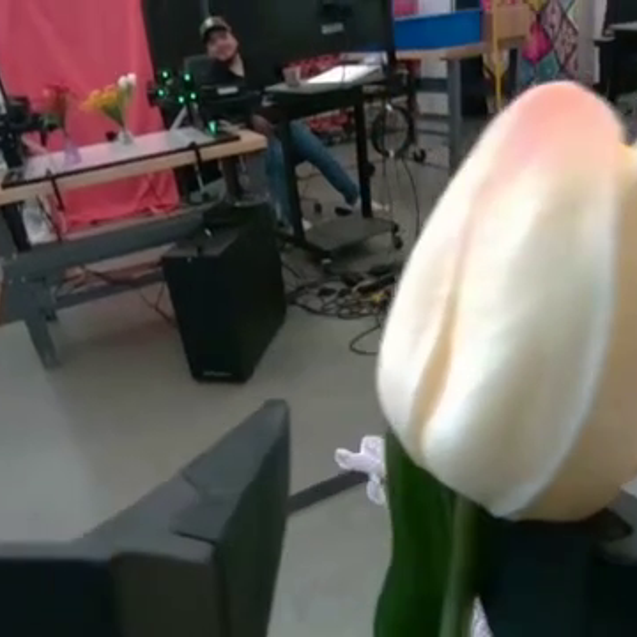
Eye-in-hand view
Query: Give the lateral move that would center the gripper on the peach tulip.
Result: 1.5 centimeters right
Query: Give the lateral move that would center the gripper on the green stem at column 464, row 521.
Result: 1.1 centimeters right
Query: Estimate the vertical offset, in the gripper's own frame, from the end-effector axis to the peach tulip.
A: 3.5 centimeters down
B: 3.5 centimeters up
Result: B
